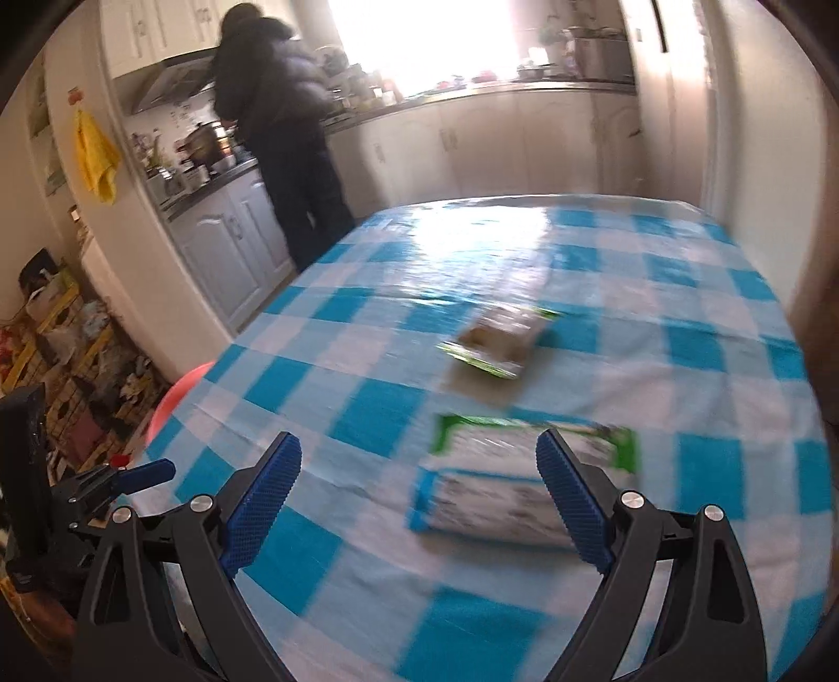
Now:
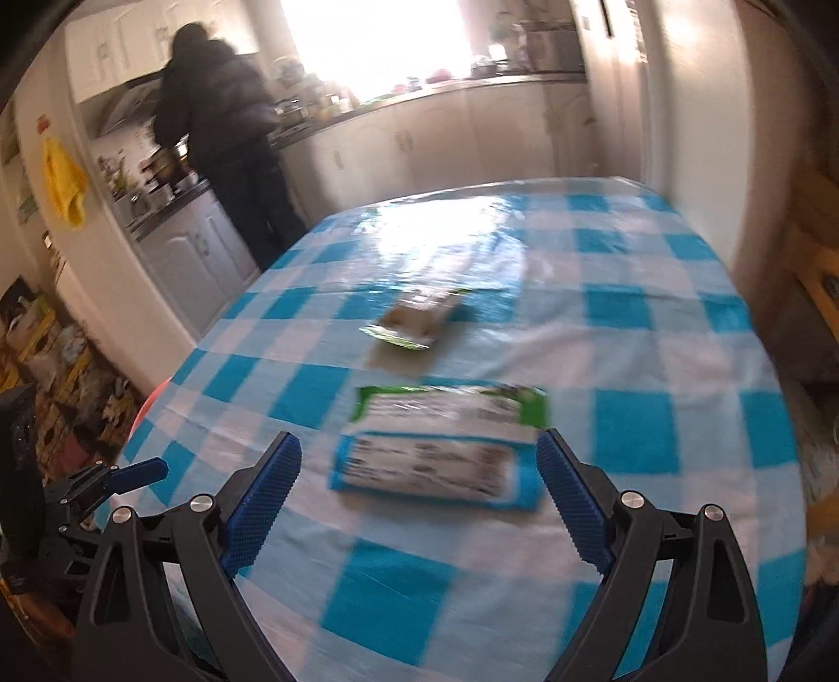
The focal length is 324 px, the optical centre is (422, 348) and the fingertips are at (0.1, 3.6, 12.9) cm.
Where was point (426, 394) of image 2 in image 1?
[520, 431]
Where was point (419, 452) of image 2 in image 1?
[516, 496]
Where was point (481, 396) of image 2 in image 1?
[577, 437]
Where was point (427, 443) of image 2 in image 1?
[525, 486]
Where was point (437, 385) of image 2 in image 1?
[528, 419]
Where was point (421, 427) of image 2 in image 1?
[517, 468]
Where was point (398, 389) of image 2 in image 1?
[488, 422]
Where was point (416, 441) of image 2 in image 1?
[513, 484]
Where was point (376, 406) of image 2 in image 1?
[463, 440]
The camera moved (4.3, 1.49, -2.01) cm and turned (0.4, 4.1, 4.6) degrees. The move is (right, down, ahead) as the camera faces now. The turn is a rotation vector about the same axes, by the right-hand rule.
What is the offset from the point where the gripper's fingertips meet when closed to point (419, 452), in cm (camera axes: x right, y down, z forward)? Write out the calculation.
In image 1: (516, 496)
Lens distortion: too large to triangulate
Depth ≈ 16.3 cm
Right of the camera ≈ -0.2 cm
Down from the camera ≈ 5.4 cm
Offset = (right, down, depth) - fingertips = (-0.2, 5.4, 16.3) - (0.1, 3.6, 12.9) = (-0.3, 1.8, 3.4) cm
Between the fingers? no
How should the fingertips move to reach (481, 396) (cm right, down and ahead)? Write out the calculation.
In image 1: (577, 437)
Lens distortion: too large to triangulate
Depth ≈ 18.2 cm
Right of the camera = (x - centre x) · depth / focal length = (481 - 422) · 18.2 / 324 = 3.3 cm
Down from the camera = (y - centre y) · depth / focal length = (396 - 348) · 18.2 / 324 = 2.7 cm
Offset = (right, down, depth) - fingertips = (3.3, 2.7, 18.2) - (0.1, 3.6, 12.9) = (3.2, -0.9, 5.3) cm
Between the fingers? no
